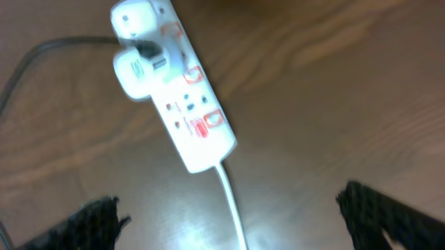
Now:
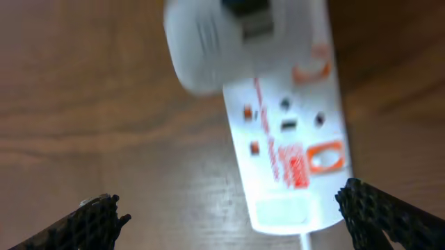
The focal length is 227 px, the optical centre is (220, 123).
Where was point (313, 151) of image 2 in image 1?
[206, 116]
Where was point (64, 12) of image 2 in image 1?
[30, 75]
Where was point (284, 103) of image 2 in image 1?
[185, 96]
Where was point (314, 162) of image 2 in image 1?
[208, 122]
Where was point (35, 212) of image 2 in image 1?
[18, 240]
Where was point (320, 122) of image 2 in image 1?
[204, 100]
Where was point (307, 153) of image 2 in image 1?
[204, 118]
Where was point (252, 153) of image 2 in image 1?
[177, 127]
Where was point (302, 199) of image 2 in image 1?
[209, 143]
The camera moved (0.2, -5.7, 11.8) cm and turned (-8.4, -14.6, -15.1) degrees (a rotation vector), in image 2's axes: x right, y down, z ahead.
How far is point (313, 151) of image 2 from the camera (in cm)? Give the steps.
Same point in image 1: (206, 116)
Lens distortion: small
With the camera's turn undone = (206, 116) rotated by (8.4, 14.6, 15.1) degrees = (271, 86)
Shift in y = 86 - 151 = -65 px
Pixels from centre = 86 - 123 = -37 px
Depth = (focal length × move down - pixels from centre × move ahead) / shift = (227 × (-5.7) - (-37) × 11.8) / (-65) = (-1293.9 - (-436.6)) / (-65) = -857.3 / (-65) = 13.2 cm
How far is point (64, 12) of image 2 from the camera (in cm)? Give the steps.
Same point in image 1: (30, 75)
Lens distortion: small
With the camera's turn undone = (30, 75) rotated by (8.4, 14.6, 15.1) degrees = (125, 12)
Shift in x = 125 - 64 = 61 px
Pixels from centre = 125 - 220 = -95 px
Depth = (focal length × move right - pixels from centre × move ahead) / shift = (227 × 0.2 - (-95) × 11.8) / 61 = (45.4 - (-1121)) / 61 = 1166.4 / 61 = 19.1 cm
